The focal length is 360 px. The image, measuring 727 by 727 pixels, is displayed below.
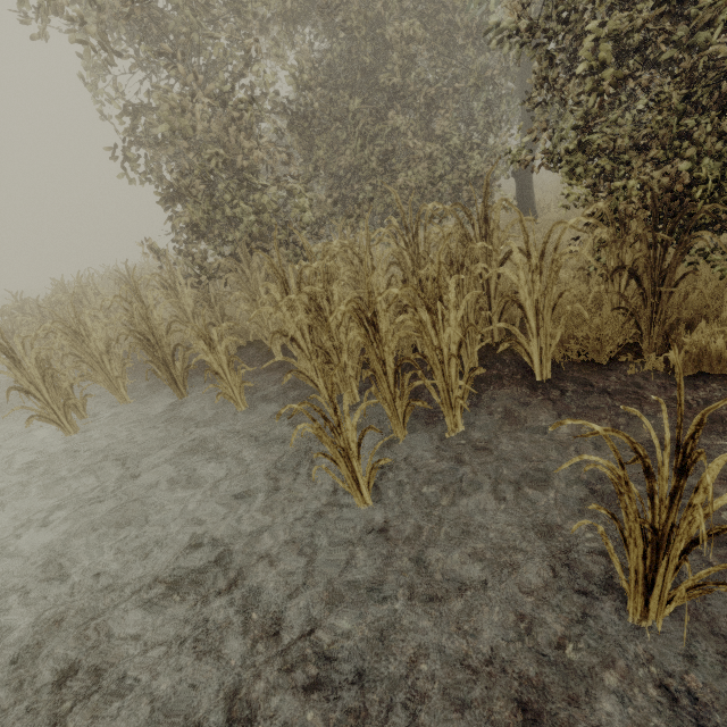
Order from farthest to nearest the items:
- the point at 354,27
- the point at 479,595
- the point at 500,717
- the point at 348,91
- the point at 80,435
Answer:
the point at 348,91 → the point at 354,27 → the point at 80,435 → the point at 479,595 → the point at 500,717

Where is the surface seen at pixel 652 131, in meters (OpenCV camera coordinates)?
(2.48, -1.99, 3.12)

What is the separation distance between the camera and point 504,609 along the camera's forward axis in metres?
1.96

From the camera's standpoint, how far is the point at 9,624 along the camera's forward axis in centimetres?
271

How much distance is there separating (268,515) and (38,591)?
1912mm

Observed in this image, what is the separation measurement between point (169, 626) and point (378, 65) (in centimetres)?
911

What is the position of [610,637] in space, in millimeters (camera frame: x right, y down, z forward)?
(1183, 1313, 1740)

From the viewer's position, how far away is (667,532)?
57.5 inches

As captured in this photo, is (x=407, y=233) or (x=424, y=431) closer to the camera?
(x=424, y=431)

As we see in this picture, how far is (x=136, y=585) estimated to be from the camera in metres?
2.72

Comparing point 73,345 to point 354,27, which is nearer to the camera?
point 73,345

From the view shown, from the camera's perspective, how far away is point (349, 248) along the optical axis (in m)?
4.32

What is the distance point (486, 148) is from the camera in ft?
27.1

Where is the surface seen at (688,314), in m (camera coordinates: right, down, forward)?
(3.46, -0.53, 3.86)

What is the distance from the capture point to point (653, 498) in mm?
1420

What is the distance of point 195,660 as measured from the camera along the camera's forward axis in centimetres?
213

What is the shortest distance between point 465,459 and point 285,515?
1.54 meters

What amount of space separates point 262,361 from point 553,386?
4.42m

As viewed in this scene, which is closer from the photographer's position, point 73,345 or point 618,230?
point 618,230

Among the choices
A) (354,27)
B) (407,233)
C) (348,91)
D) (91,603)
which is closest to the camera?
(91,603)

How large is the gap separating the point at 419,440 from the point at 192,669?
224cm

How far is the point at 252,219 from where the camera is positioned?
5902mm

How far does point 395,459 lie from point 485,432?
834 millimetres
